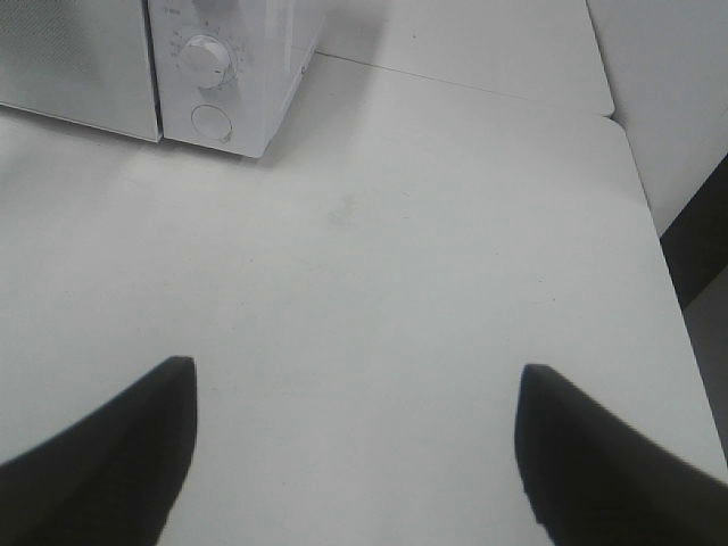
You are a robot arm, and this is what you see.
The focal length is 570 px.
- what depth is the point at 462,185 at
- 54.4cm
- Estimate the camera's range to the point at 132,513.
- 8.4cm
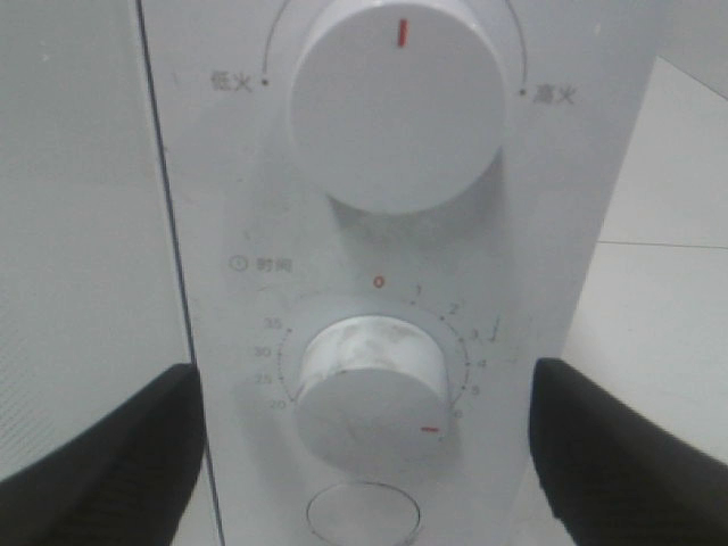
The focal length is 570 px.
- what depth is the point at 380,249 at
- 12.3cm
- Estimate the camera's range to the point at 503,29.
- 10.0cm
